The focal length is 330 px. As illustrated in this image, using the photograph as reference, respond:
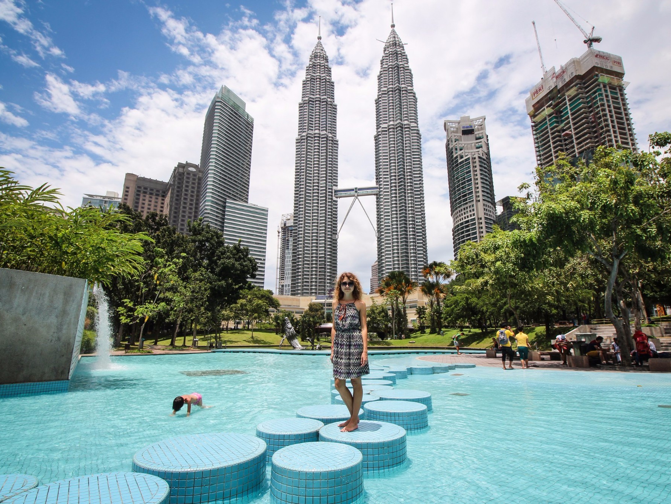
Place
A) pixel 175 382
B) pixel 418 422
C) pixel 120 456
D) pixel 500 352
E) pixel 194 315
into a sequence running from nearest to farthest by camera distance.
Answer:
pixel 120 456 → pixel 418 422 → pixel 175 382 → pixel 500 352 → pixel 194 315

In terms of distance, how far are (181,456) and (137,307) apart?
22.2 metres

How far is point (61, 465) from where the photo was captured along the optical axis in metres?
4.05

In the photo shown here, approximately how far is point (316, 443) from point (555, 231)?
493 inches

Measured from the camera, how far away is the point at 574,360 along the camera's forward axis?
1360 centimetres

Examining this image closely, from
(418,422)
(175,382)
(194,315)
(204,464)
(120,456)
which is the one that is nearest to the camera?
(204,464)

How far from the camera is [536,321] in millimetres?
50072

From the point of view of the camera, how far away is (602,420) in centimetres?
559

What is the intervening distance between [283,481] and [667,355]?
53.4ft

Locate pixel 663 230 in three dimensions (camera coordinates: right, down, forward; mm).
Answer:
(11446, -738, 11246)

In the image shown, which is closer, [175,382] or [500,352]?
[175,382]

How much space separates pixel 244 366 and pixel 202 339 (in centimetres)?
2751

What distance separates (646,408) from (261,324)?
173 feet

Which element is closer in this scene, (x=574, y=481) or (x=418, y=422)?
(x=574, y=481)

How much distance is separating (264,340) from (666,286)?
1895 inches

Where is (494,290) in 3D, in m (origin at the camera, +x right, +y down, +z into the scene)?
(13.85, 3.34, 28.47)

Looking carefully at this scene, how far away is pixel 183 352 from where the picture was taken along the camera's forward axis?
2552 centimetres

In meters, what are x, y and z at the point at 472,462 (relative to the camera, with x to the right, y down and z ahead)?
(1.64, 2.52, 3.93)

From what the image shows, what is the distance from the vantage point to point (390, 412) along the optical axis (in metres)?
5.20

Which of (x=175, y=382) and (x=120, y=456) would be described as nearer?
(x=120, y=456)

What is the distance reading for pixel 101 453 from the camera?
4490mm

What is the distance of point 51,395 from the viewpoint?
27.4ft

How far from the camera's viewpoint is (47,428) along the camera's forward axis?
5.66 metres
